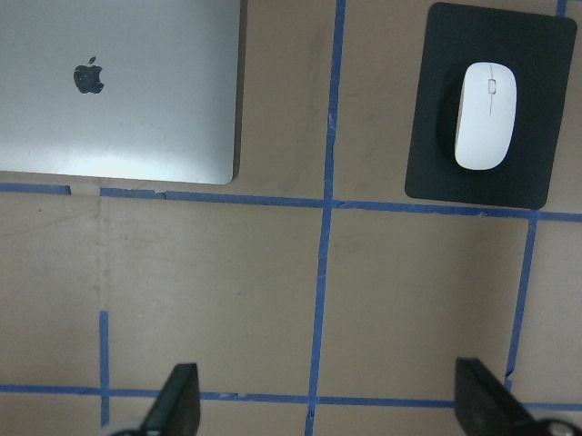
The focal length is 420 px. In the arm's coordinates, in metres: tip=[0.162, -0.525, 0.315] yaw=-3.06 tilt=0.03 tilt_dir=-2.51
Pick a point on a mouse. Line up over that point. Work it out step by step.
Mouse: pixel (486, 118)
Spot straight below the gripper: (296, 243)
Offset right in the image ~ 0.197 m
Offset up in the image ~ 0.131 m
Image right, in the arm's axes = (cos(yaw), sin(yaw)) = (cos(-3.06), sin(-3.06)) = (-0.997, -0.082)
Image up, in the arm's axes = (-sin(yaw), cos(yaw)) = (0.082, -0.997)
Move = offset right * image right + offset up * image up = 0.197 * (-0.997, -0.082) + 0.131 * (0.082, -0.997) = (-0.186, -0.147) m
Goal = tip + move = (0.162, -0.525) + (-0.186, -0.147) = (-0.024, -0.672) m
Length of the move = sqrt((-0.186)**2 + (-0.147)**2) = 0.237 m
Lined up already (within 0.02 m)? 0.237 >= 0.02, so no
